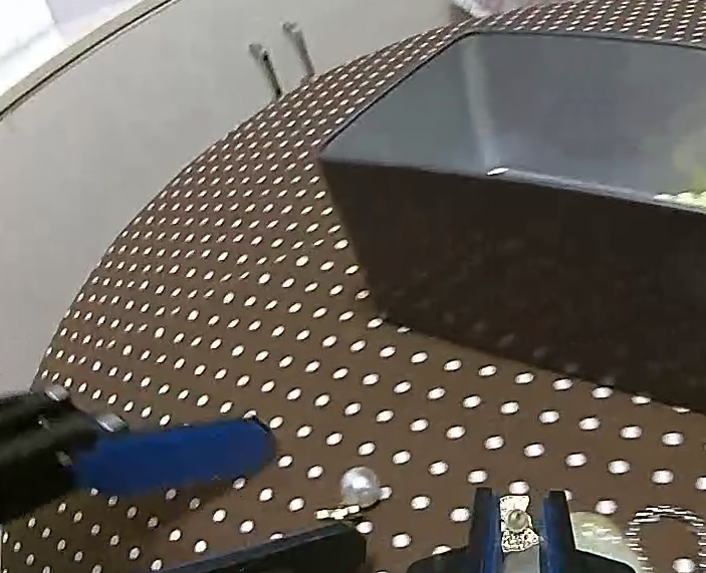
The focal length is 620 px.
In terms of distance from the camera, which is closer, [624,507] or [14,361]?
[624,507]

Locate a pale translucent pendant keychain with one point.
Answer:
[518,535]

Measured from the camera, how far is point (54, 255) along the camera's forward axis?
69.5cm

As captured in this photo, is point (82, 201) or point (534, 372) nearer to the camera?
point (534, 372)

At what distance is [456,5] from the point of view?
1.070 metres

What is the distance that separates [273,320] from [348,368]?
45mm

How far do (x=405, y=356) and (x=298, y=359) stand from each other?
39 millimetres

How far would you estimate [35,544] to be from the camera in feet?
0.635

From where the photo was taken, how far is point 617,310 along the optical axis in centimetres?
14.1

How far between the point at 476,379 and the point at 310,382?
5.6 cm

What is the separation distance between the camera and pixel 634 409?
0.155m

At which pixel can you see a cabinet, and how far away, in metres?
(167,43), 0.732 metres

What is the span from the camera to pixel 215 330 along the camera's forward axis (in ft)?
0.795

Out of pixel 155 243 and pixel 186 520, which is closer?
pixel 186 520

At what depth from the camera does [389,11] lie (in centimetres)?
97.8

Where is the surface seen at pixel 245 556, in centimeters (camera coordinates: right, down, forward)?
(-2.5, 5.5, 12.1)

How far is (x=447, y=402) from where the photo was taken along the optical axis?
7.05 inches

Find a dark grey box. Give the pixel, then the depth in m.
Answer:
(599, 224), 0.127 m

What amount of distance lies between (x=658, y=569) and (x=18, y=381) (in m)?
0.755

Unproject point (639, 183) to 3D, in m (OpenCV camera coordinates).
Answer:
(0.105, -0.041, 0.214)
